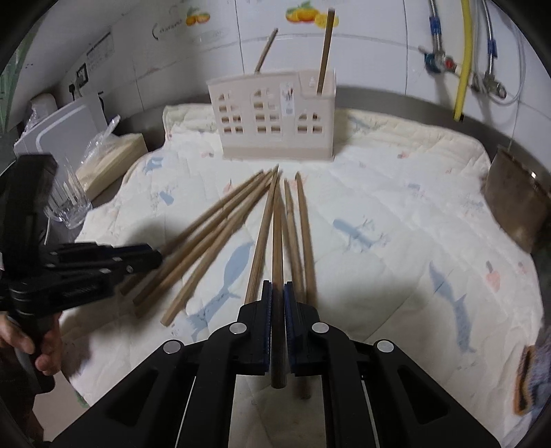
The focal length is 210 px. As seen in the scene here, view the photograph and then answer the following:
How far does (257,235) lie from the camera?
207 mm

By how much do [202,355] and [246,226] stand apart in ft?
0.55

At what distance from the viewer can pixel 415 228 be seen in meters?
0.19

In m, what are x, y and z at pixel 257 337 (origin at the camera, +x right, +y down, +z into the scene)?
(-0.007, 0.038, 0.072)

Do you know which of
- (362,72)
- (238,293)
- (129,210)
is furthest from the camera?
(362,72)

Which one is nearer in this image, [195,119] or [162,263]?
[162,263]

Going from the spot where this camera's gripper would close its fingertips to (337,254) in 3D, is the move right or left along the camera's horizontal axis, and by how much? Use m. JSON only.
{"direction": "right", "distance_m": 0.054}

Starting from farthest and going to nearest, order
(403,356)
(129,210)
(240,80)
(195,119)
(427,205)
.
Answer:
(195,119)
(129,210)
(240,80)
(427,205)
(403,356)

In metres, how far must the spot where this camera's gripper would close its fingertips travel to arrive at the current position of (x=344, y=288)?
0.06

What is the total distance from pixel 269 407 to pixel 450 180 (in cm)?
40.0

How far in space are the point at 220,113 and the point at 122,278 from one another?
0.28 m

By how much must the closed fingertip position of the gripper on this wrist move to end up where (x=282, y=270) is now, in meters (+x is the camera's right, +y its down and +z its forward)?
(0.005, -0.008, 0.041)

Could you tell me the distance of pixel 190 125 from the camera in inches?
16.13

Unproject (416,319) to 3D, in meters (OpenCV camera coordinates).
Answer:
(0.109, 0.065, 0.126)

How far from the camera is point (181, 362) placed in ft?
0.18

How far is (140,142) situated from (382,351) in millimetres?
617

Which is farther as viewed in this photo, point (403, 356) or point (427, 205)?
point (427, 205)

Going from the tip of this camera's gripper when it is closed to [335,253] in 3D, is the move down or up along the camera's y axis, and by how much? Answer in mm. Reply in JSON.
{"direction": "up", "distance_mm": 19}

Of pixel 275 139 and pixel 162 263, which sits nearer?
pixel 162 263

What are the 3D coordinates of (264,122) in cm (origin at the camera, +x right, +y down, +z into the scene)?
(-1.6, -16.7, 28.4)

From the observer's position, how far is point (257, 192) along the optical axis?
0.26 m

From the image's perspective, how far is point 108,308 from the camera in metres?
0.15

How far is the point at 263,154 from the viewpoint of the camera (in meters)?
0.32

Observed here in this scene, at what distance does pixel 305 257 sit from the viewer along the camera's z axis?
0.586ft

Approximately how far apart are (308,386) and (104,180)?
0.54 metres

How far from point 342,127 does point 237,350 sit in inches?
15.62

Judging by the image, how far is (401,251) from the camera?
17.5cm
